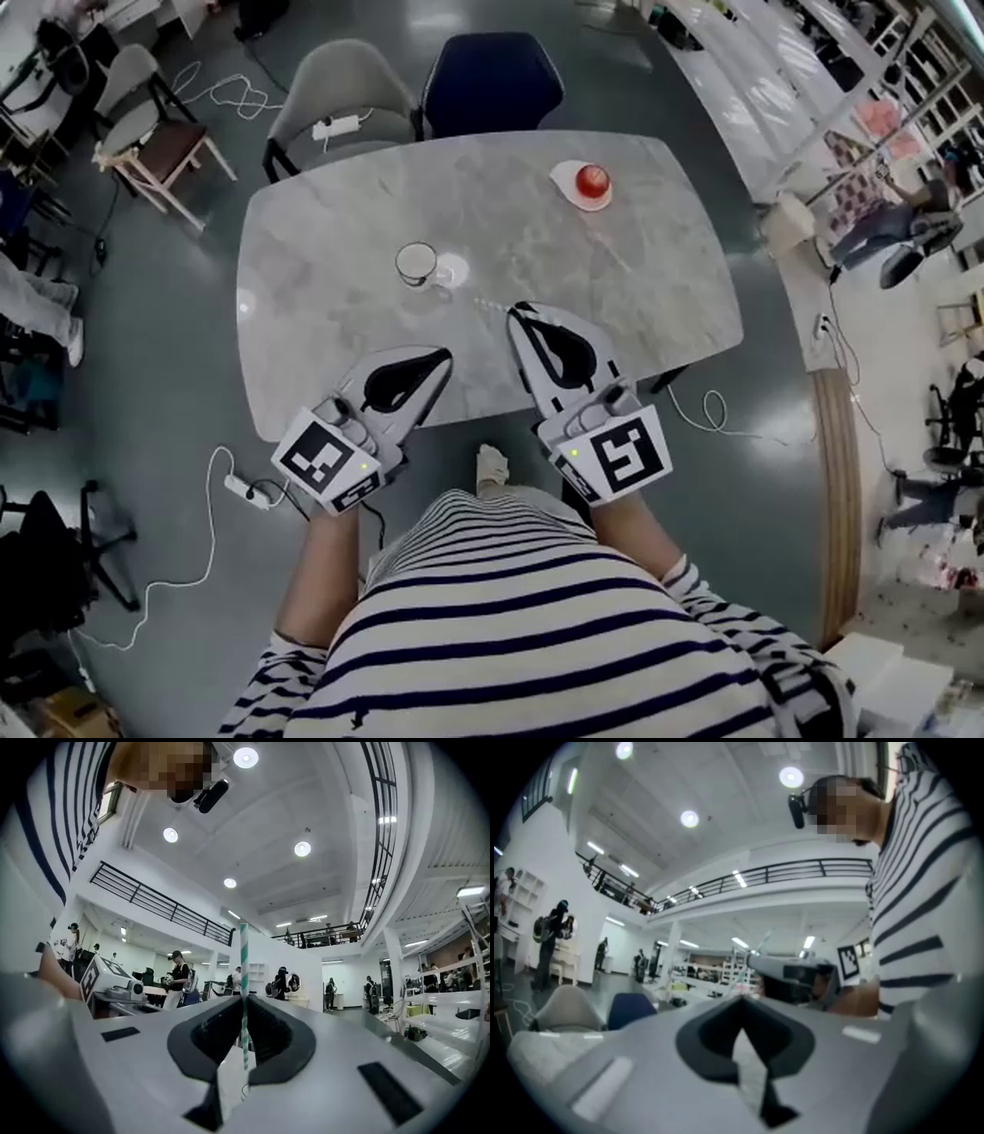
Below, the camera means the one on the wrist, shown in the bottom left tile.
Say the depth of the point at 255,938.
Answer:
It's roughly 4.8 m from the lens.
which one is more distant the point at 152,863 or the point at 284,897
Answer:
The point at 284,897 is the more distant one.
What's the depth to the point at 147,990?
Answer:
I'd say 1.6 m.
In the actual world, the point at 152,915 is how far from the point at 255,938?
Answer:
Estimated: 3.8 m.
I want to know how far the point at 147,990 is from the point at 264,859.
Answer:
I'd say 5.7 m.
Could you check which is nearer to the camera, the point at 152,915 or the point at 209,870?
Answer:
The point at 152,915, by the look of it.
